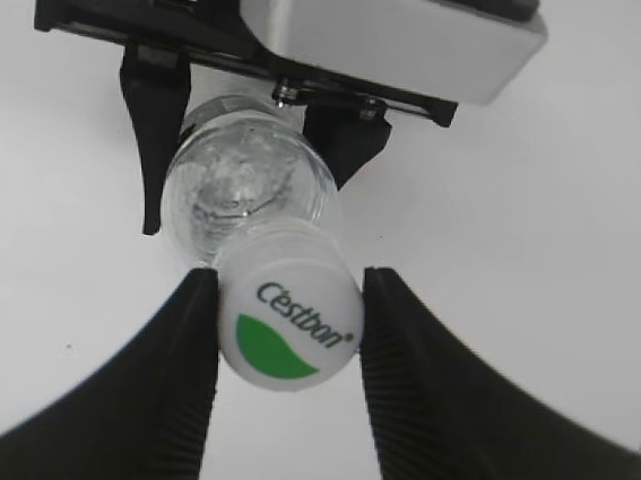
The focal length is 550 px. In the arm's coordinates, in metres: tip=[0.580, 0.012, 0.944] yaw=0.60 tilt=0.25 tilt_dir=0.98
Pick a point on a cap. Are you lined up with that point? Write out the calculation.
Cap: at (288, 326)
Spot straight below the gripper: (292, 311)
Error right in the image ≈ -0.002 m
Error up in the image ≈ -0.001 m
Image right, in the arm's axes = (cos(yaw), sin(yaw)) = (cos(0.60), sin(0.60)) = (0.825, 0.565)
Image up, in the arm's axes = (-sin(yaw), cos(yaw)) = (-0.565, 0.825)
Move = error right × image right + error up × image up = -0.002 × (0.825, 0.565) + (-0.001) × (-0.565, 0.825) = (-0.001, -0.002) m
Target = tip + move = (0.580, 0.012) + (-0.001, -0.002) = (0.579, 0.010) m
Distance to move = √((-0.001)² + (-0.002)²) = 0.002 m
Lined up (within 0.02 m)? 0.002 < 0.02, so yes
